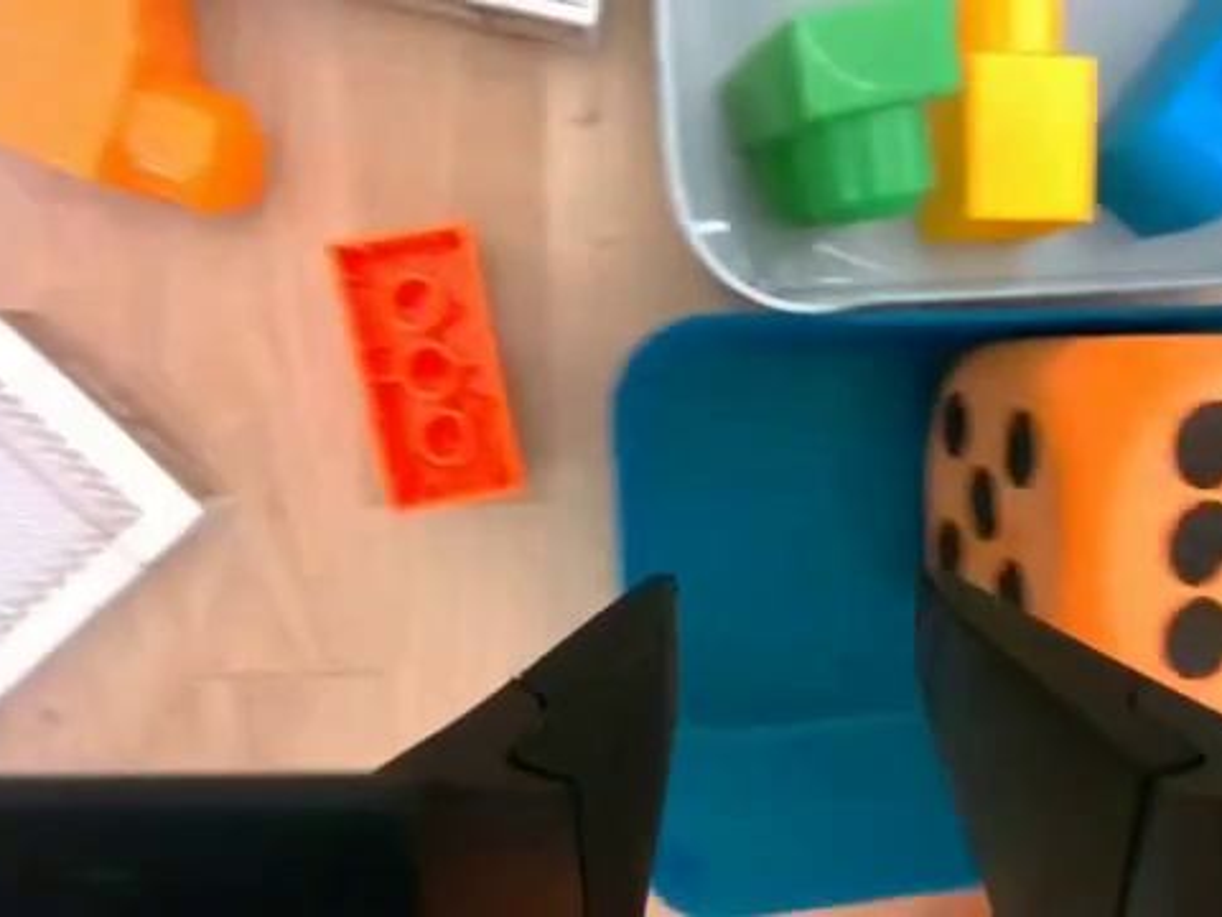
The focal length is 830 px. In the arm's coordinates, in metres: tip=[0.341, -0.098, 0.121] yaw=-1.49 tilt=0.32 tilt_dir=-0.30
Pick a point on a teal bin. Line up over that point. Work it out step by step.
Teal bin: pixel (762, 485)
Where the gripper would land: (701, 504)
Error right in the picture ≈ 0.016 m
Error up in the picture ≈ 0.005 m
Picture right, in the arm's axes = (cos(yaw), sin(yaw)) = (cos(-1.49), sin(-1.49)) = (0.081, -0.997)
Picture up, in the arm's axes = (-sin(yaw), cos(yaw)) = (0.997, 0.081)
Move = error right * picture right + error up * picture up = 0.016 * (0.081, -0.997) + 0.005 * (0.997, 0.081) = (0.006, -0.016) m
Target = tip + move = (0.341, -0.098) + (0.006, -0.016) = (0.347, -0.114) m
Distance to move = sqrt(0.006^2 + (-0.016)^2) = 0.017 m
Lined up to begin with (within 0.02 m)? 0.017 < 0.02, so yes
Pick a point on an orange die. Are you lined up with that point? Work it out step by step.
Orange die: pixel (1182, 520)
Where the gripper would land: (701, 504)
Error right in the picture ≈ 0.085 m
Error up in the picture ≈ 0.004 m
Picture right, in the arm's axes = (cos(yaw), sin(yaw)) = (cos(-1.49), sin(-1.49)) = (0.081, -0.997)
Picture up, in the arm's axes = (-sin(yaw), cos(yaw)) = (0.997, 0.081)
Move = error right * picture right + error up * picture up = 0.085 * (0.081, -0.997) + 0.004 * (0.997, 0.081) = (0.011, -0.084) m
Target = tip + move = (0.341, -0.098) + (0.011, -0.084) = (0.352, -0.182) m
Distance to move = sqrt(0.011^2 + (-0.084)^2) = 0.085 m
Lined up (within 0.02 m)? 0.085 >= 0.02, so no
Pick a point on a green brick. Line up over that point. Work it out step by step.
Green brick: pixel (838, 103)
Where the gripper would land: (701, 504)
Error right in the picture ≈ 0.018 m
Error up in the picture ≈ 0.082 m
Picture right, in the arm's axes = (cos(yaw), sin(yaw)) = (cos(-1.49), sin(-1.49)) = (0.081, -0.997)
Picture up, in the arm's axes = (-sin(yaw), cos(yaw)) = (0.997, 0.081)
Move = error right * picture right + error up * picture up = 0.018 * (0.081, -0.997) + 0.082 * (0.997, 0.081) = (0.083, -0.011) m
Target = tip + move = (0.341, -0.098) + (0.083, -0.011) = (0.424, -0.109) m
Distance to move = sqrt(0.083^2 + (-0.011)^2) = 0.084 m
Lined up to begin with (within 0.02 m)? 0.084 >= 0.02, so no
